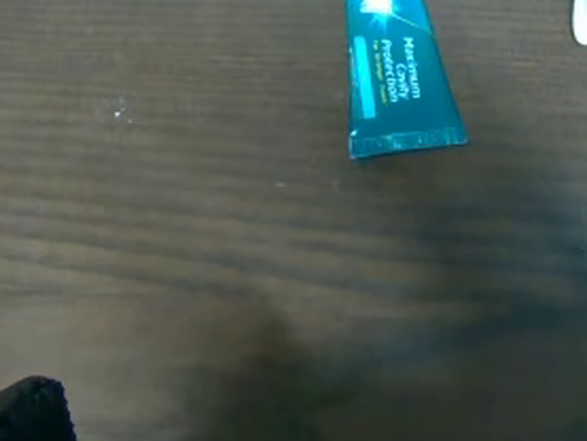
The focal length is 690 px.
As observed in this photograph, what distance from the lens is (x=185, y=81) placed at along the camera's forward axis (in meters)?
0.228

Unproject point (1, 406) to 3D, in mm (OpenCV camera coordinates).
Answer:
(-34, 22, 88)

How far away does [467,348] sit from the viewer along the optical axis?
0.176 m

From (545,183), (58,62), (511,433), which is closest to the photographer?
(511,433)

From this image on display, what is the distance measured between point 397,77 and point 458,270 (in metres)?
0.060

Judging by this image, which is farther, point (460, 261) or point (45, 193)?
point (45, 193)

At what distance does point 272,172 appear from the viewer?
20.8cm

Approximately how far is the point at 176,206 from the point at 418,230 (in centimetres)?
7.2

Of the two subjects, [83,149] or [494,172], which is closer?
[494,172]

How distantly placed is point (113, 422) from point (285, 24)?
5.20 inches

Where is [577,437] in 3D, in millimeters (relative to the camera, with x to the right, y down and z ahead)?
(69, 53, 163)

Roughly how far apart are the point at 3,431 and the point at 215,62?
6.36 inches

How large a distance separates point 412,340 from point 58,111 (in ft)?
0.448

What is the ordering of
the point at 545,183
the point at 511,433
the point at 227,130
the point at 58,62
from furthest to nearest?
the point at 58,62 → the point at 227,130 → the point at 545,183 → the point at 511,433

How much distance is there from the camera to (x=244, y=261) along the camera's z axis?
19.8 centimetres

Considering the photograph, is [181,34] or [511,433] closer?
[511,433]

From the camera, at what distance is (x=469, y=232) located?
189 mm

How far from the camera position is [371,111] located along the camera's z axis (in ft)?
0.656

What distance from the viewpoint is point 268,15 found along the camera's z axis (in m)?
0.233

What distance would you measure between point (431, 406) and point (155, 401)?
71 mm

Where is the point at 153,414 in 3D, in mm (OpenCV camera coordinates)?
(-35, 49, 186)

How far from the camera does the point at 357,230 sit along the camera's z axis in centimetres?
19.6

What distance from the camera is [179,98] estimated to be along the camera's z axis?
22.6 centimetres
